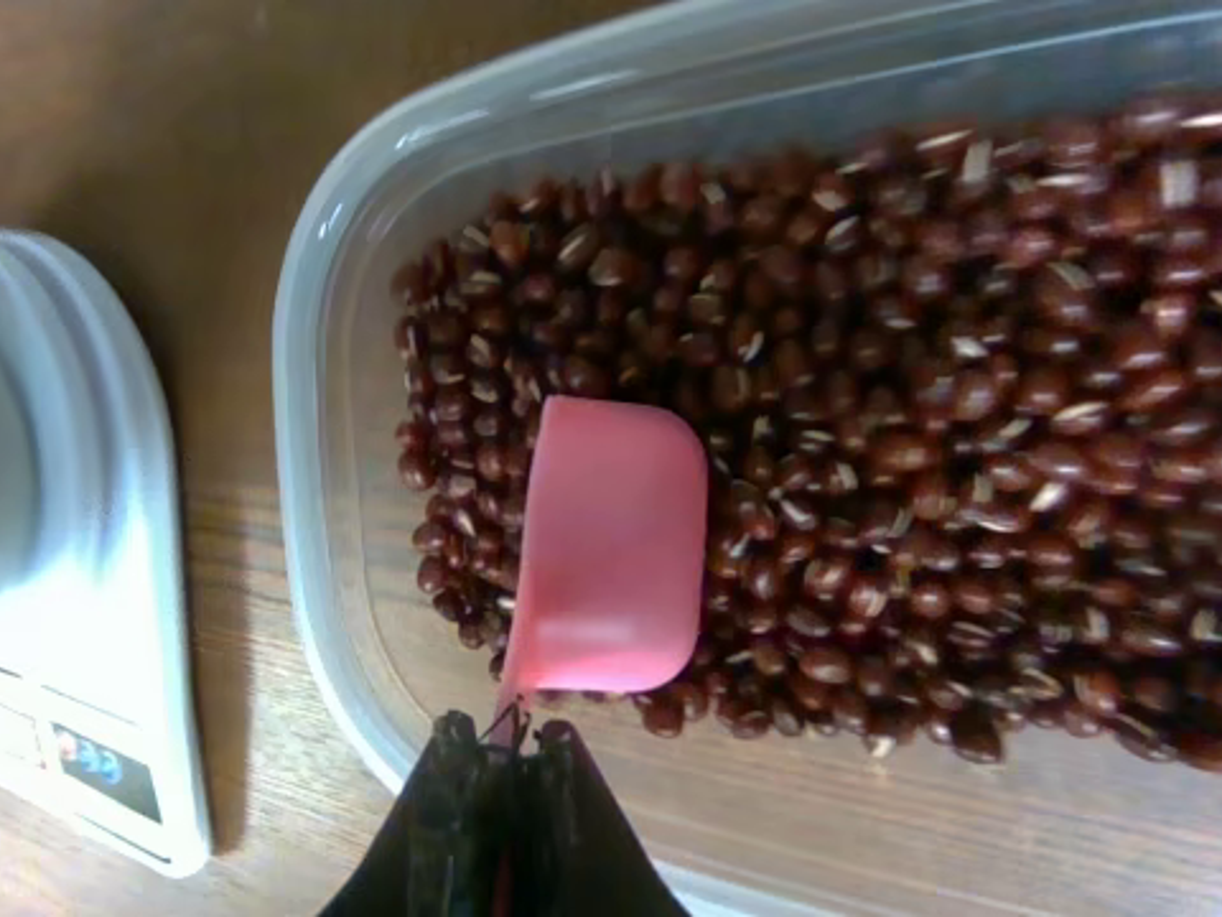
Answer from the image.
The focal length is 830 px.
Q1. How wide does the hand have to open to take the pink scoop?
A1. 1.1 inches

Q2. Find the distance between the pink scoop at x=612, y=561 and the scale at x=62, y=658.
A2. 10.0 inches

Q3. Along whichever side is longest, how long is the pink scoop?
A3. 1.6 inches

